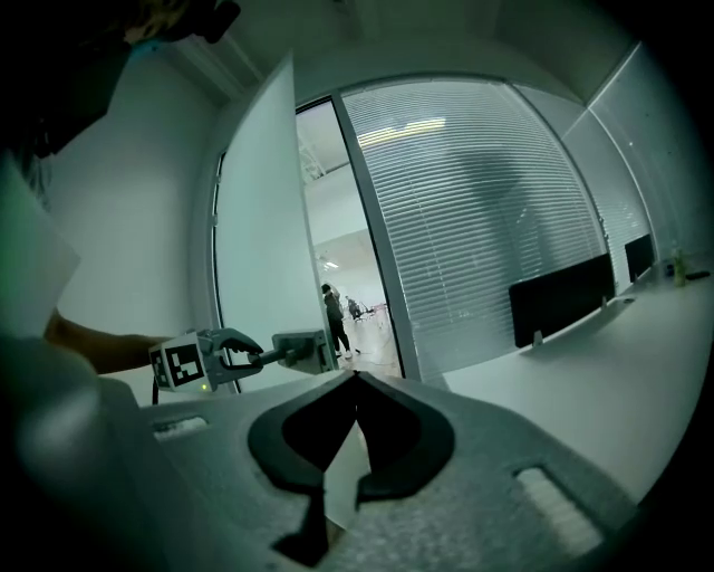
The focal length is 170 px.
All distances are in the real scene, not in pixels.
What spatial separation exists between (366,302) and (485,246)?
2.292 metres

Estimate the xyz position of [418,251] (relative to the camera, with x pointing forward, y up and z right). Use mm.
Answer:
(593, 126, 226)

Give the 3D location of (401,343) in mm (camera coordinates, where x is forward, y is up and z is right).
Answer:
(586, -211, 158)

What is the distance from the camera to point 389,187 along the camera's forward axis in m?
0.622

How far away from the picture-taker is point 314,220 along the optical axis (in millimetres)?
2626

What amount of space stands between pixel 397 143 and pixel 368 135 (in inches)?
5.90

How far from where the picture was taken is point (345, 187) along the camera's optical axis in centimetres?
252.4

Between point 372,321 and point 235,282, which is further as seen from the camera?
point 372,321

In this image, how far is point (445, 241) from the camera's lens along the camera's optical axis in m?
0.575

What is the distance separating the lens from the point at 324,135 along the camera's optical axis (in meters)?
1.793

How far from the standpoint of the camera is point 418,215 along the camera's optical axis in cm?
59.7

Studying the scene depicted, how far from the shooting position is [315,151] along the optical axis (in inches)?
80.40

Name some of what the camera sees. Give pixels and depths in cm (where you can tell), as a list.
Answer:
- glass door (263, 223)
- blinds (479, 212): 54.9 cm

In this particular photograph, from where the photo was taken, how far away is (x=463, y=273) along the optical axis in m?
0.557

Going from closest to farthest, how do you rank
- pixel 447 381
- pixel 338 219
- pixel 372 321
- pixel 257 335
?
pixel 447 381
pixel 257 335
pixel 338 219
pixel 372 321

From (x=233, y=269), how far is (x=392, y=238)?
817 millimetres

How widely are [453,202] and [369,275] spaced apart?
86.99 inches

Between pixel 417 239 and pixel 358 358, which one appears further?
pixel 358 358
